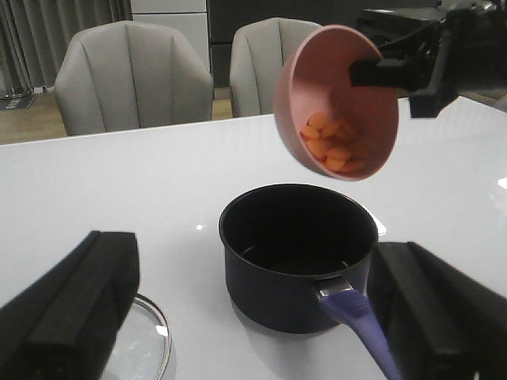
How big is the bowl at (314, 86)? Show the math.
Actual size ≈ 13.1 cm
Edges: (318, 172), (358, 32)
Apparent size = sqrt((358 - 318)^2 + (172 - 32)^2) = 146 px
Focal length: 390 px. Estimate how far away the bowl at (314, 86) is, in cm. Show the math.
Depth = focal length * actual size / apparent size = 390 * 13.1 / 146 = 35.0 cm
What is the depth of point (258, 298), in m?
0.377
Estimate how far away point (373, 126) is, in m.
0.366
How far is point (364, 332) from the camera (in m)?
0.278
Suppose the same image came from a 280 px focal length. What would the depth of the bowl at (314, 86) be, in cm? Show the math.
Depth = focal length * actual size / apparent size = 280 * 13.1 / 146 = 25.1 cm
